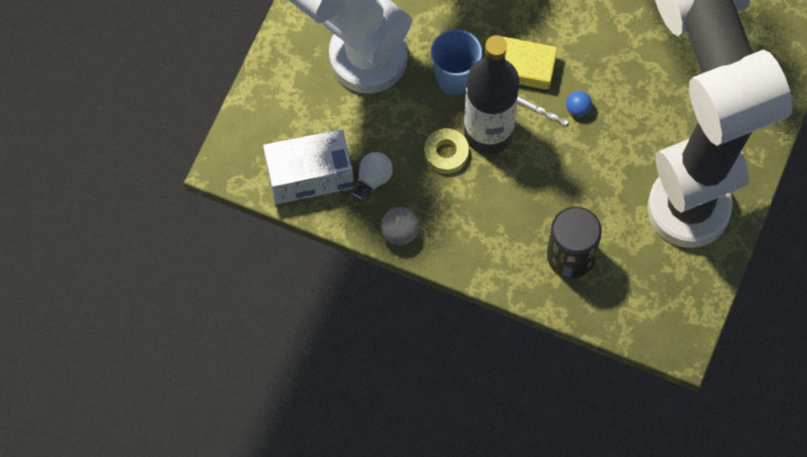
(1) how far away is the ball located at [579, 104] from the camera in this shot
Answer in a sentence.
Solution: Measured from the camera, the ball located at [579, 104] is 3.33 metres away.
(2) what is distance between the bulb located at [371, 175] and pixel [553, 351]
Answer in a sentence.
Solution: The segment joining the bulb located at [371, 175] and pixel [553, 351] has a length of 1.00 metres.
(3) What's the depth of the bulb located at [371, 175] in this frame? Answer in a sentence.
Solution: The distance from the camera to the bulb located at [371, 175] is 3.28 metres.
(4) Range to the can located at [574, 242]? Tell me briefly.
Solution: The depth at the can located at [574, 242] is 3.17 metres.
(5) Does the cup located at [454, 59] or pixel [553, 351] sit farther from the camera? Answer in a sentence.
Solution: Comparing pixel [553, 351] and the cup located at [454, 59], the more distant object is pixel [553, 351].
